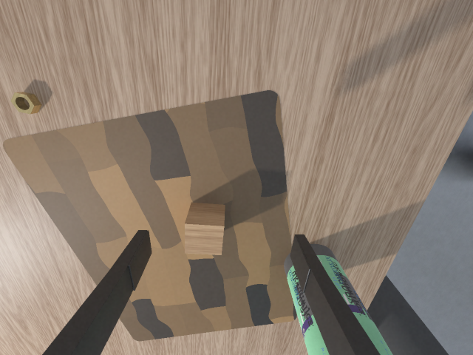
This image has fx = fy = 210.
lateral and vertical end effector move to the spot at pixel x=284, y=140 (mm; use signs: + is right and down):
(+48, -42)
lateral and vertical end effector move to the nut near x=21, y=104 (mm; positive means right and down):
(-141, -69)
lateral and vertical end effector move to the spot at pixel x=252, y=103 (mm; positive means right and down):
(+22, -70)
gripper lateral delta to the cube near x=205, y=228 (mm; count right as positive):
-15
